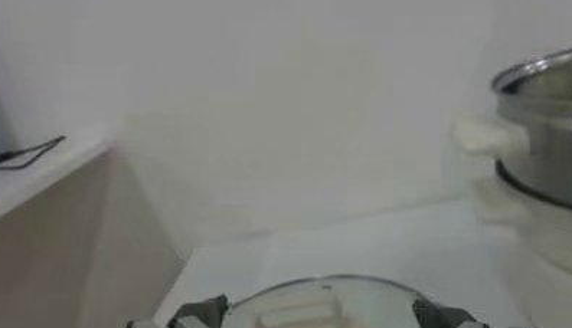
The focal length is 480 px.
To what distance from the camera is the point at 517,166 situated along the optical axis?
1.174ft

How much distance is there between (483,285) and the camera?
0.49m

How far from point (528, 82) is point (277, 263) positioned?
0.38m

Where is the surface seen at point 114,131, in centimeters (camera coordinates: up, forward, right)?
(4.9, 73.8, -26.2)

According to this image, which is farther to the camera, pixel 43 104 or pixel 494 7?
pixel 43 104

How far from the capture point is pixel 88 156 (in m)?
0.67

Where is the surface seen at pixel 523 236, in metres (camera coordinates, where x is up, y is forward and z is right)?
(-0.061, 0.386, 0.199)

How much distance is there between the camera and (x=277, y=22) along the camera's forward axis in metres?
0.66

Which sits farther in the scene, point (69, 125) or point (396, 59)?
point (69, 125)

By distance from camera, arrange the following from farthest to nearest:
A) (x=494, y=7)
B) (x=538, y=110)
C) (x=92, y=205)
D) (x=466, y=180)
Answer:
1. (x=92, y=205)
2. (x=466, y=180)
3. (x=494, y=7)
4. (x=538, y=110)

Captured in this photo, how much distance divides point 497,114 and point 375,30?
1.022 feet

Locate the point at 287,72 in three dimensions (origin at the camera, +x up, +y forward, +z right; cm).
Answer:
(12.9, 68.0, 0.3)

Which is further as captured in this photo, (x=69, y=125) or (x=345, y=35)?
(x=69, y=125)

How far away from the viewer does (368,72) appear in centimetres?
66.7

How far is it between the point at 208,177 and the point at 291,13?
27.4 cm

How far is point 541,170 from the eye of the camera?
13.03 inches

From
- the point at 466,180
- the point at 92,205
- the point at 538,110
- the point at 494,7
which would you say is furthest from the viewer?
the point at 92,205

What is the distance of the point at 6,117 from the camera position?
751mm

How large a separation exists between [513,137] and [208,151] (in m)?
0.48

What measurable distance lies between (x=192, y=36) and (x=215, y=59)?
0.04 meters

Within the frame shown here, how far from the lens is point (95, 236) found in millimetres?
795

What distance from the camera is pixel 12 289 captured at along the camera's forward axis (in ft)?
2.76

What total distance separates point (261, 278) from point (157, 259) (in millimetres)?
252
